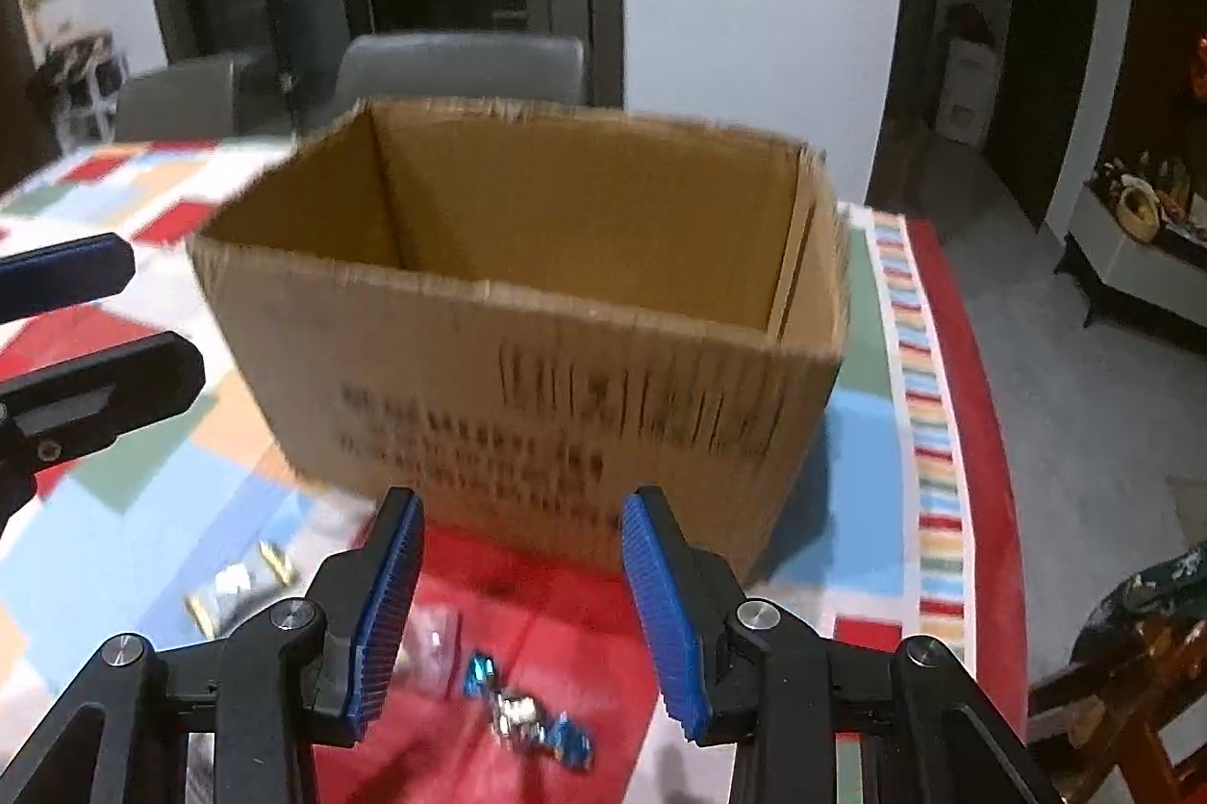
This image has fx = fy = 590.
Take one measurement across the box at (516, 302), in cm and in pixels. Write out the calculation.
Real span ≈ 20.1 cm
Edges: (481, 532), (547, 104)
Span in pixels = sqrt((547 - 481)^2 + (532 - 104)^2) = 433 px
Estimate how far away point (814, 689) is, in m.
0.061
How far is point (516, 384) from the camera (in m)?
0.177
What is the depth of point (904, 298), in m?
0.386
